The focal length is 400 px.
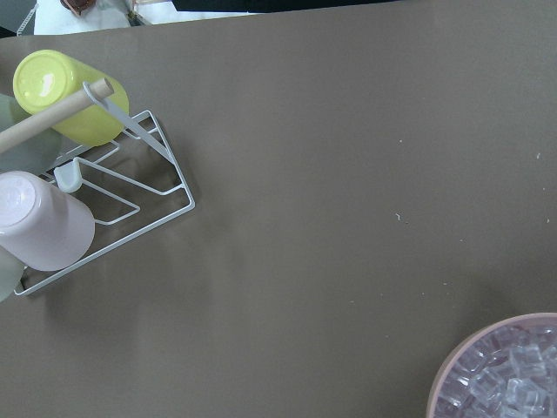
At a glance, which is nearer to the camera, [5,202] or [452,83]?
[5,202]

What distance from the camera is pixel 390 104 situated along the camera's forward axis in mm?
467

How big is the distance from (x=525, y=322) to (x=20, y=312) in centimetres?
52.2

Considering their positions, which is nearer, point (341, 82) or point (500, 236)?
point (500, 236)

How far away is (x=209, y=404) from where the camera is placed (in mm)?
428

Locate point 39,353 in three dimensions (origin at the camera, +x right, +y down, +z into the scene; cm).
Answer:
(-27.1, 16.2, 45.7)

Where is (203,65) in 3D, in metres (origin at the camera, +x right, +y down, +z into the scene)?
(-0.094, -0.180, 0.500)

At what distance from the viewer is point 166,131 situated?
490 mm

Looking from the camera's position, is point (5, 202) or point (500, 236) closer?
point (5, 202)

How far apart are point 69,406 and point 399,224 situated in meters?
0.413

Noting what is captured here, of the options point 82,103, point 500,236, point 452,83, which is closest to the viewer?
point 82,103

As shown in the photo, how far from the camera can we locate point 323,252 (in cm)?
44.5

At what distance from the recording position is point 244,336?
1.435 feet

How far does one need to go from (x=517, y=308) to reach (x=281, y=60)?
0.380m

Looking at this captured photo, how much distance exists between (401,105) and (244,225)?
22.7 cm

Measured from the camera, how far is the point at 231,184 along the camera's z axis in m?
0.470

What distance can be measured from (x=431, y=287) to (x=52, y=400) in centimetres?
43.1

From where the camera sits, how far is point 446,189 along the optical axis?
1.453ft

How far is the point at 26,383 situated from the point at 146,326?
151mm

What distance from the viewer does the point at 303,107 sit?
18.79 inches

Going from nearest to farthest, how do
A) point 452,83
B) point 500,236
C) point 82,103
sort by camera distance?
point 82,103 → point 500,236 → point 452,83

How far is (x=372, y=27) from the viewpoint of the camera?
48.6cm

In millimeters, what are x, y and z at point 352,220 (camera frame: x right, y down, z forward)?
(82, 10, 448)
